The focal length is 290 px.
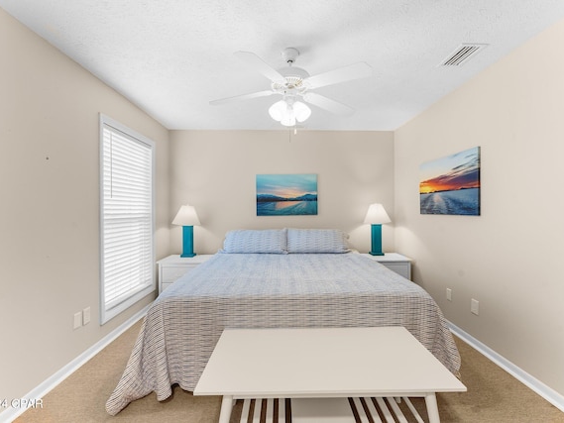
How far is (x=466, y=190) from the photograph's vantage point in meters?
2.48

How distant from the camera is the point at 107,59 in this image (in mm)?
2157

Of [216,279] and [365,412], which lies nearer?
[365,412]

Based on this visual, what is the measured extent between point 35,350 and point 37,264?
54 cm

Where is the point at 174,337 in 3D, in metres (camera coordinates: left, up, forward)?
(0.64, -0.76, 1.75)

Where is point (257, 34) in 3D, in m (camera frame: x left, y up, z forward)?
(0.15, 1.11, 1.81)

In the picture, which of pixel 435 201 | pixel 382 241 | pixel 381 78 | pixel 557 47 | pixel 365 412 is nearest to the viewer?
pixel 365 412

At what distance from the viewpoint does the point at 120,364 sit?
223cm

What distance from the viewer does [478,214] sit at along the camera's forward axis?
2.36 m

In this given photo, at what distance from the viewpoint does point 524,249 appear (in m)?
1.95

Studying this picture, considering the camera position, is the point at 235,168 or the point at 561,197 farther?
the point at 235,168

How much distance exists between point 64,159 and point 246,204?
2155mm

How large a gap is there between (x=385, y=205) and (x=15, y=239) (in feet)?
12.4

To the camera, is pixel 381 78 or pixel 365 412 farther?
pixel 381 78

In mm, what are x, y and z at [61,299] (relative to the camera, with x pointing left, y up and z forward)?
(1570, -631, 2091)

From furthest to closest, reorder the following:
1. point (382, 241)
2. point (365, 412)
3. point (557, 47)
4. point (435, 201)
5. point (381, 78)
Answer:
point (382, 241) > point (435, 201) > point (381, 78) > point (557, 47) > point (365, 412)

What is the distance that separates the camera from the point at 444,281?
9.39 ft

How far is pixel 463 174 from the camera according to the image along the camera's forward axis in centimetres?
252

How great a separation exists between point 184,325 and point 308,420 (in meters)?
0.88

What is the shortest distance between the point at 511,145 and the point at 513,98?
33 cm

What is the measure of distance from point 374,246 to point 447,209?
1.12m

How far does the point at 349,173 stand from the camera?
13.1 ft

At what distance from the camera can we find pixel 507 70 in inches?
80.8
